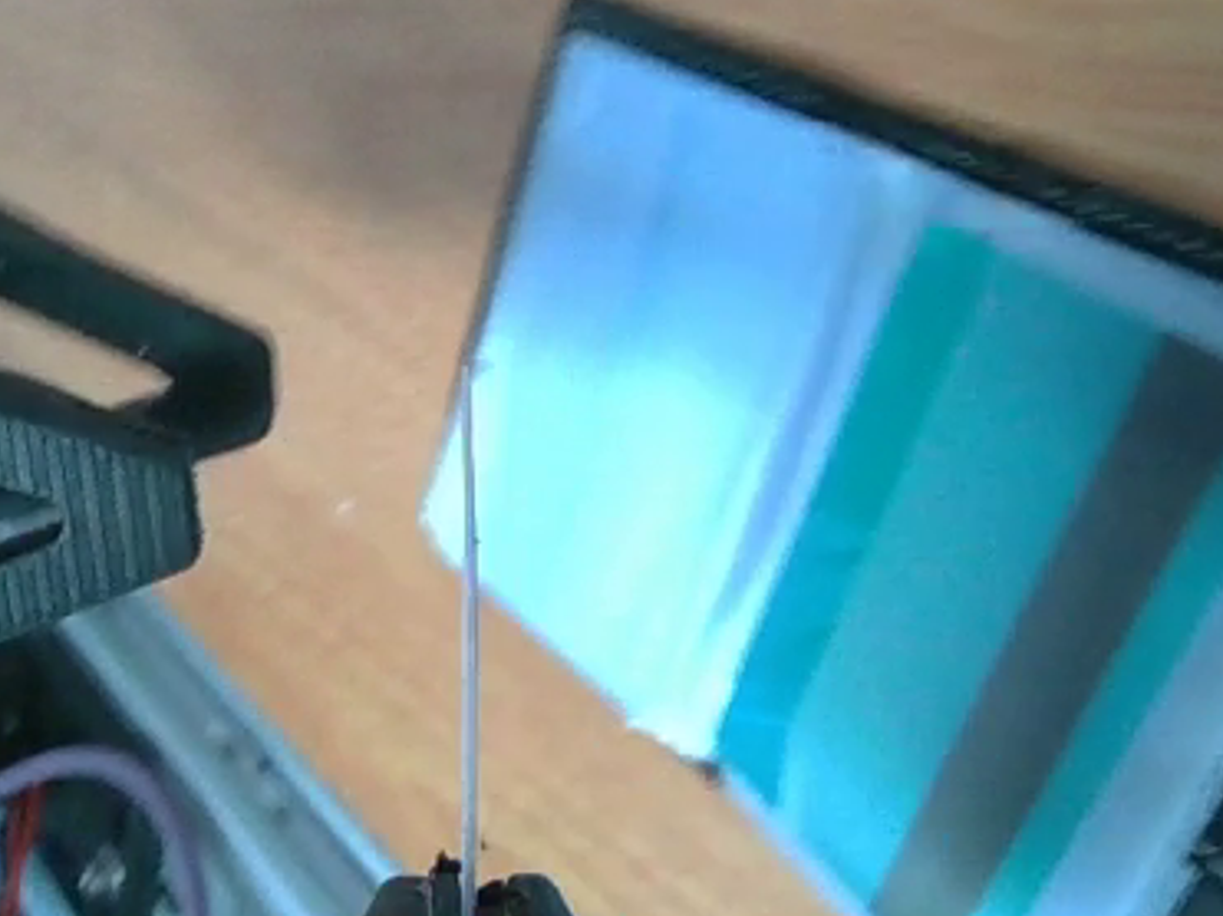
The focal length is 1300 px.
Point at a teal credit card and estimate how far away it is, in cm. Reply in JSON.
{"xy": [1049, 476], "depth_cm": 14.7}
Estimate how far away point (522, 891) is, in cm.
8.8
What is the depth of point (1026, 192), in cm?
15.5
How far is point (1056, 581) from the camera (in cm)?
14.6
